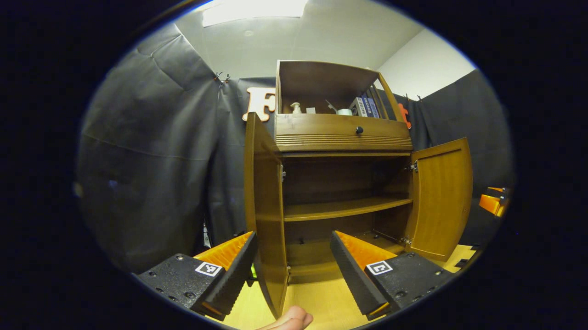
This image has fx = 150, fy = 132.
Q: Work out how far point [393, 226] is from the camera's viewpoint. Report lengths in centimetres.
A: 55.8 cm.
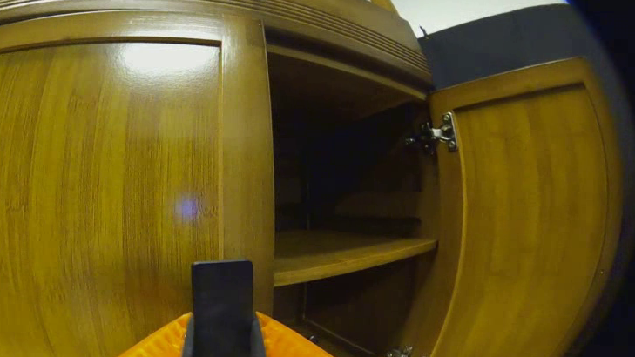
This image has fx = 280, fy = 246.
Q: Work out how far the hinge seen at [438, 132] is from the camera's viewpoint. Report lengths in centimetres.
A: 33.8 cm.
